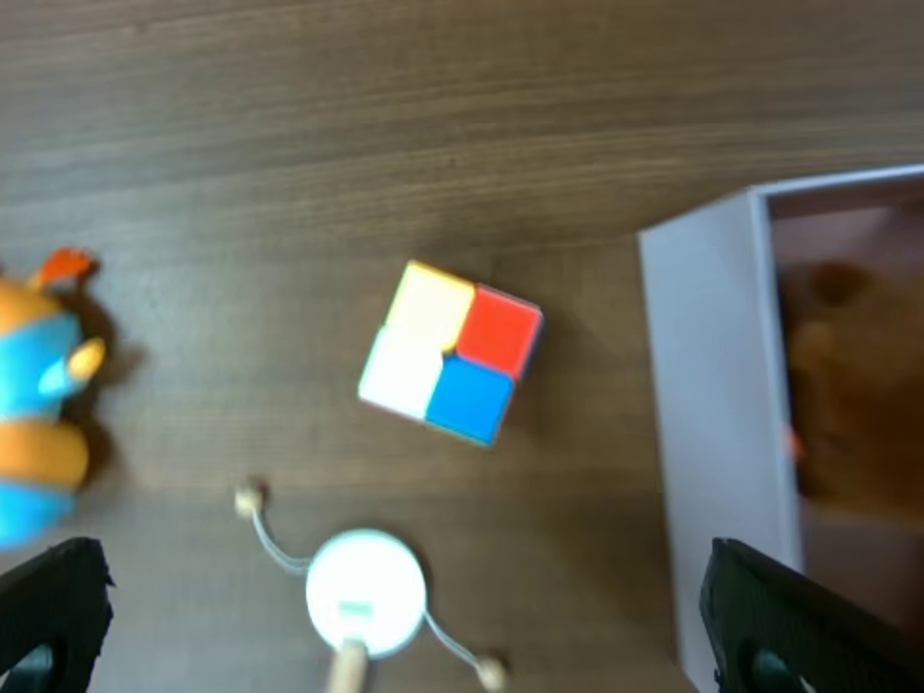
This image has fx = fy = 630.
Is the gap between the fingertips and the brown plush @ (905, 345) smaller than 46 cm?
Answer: yes
